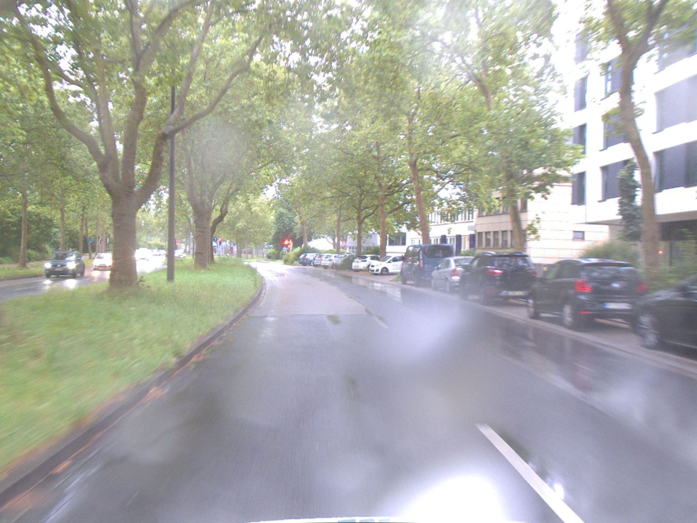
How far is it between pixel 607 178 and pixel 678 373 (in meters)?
36.8

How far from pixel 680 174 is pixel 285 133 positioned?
27.1m

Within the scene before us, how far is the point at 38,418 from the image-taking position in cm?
578

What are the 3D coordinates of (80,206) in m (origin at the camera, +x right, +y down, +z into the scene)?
(-25.52, -4.98, 67.27)

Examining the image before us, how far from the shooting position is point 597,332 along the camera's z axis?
14.4 m

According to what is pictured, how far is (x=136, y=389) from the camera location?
776 cm

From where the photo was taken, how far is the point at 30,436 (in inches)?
207

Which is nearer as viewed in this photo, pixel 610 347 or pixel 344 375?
pixel 344 375

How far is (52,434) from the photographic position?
5.46m

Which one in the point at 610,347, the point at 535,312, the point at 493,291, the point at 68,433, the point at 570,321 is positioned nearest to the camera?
the point at 68,433

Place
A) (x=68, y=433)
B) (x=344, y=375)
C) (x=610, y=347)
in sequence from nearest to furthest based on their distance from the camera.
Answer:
(x=68, y=433), (x=344, y=375), (x=610, y=347)

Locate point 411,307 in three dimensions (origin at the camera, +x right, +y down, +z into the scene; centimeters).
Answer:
(188, 133, 2120)

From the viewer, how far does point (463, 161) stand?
43.0 meters

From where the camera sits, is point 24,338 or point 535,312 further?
point 535,312

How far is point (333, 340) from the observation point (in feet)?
42.5

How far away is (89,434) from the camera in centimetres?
586

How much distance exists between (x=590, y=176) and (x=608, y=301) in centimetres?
3338

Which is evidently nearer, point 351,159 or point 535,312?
point 535,312

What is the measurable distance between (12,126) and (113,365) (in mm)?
29794

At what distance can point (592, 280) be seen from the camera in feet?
47.7

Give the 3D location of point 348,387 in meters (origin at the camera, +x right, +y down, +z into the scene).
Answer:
(0.00, 1.43, 8.43)

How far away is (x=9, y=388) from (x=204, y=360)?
415cm

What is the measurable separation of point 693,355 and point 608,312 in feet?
11.8
